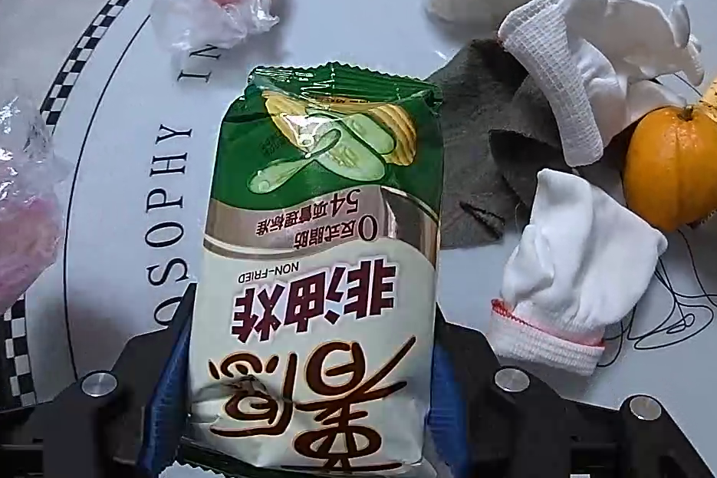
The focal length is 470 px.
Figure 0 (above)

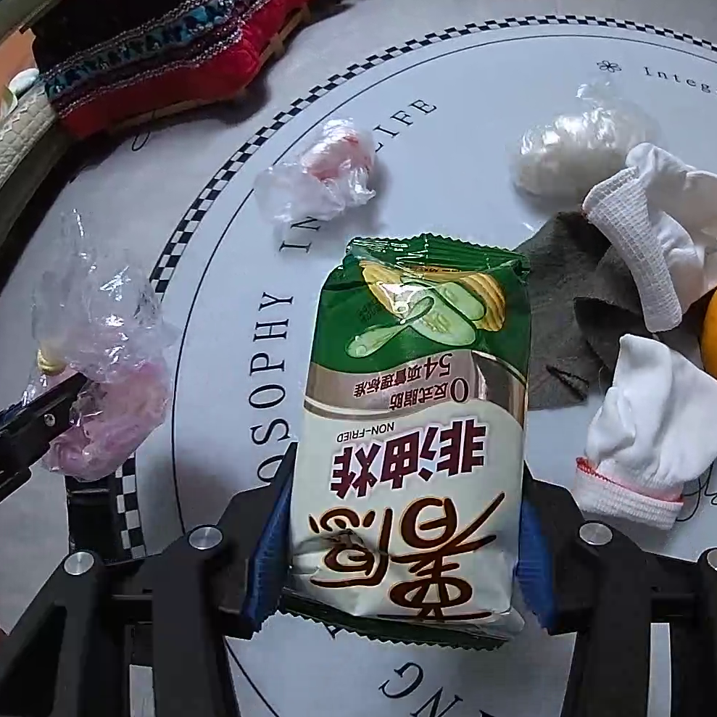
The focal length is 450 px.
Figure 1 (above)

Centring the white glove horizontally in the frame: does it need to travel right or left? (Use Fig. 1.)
Left

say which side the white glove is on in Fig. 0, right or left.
Right

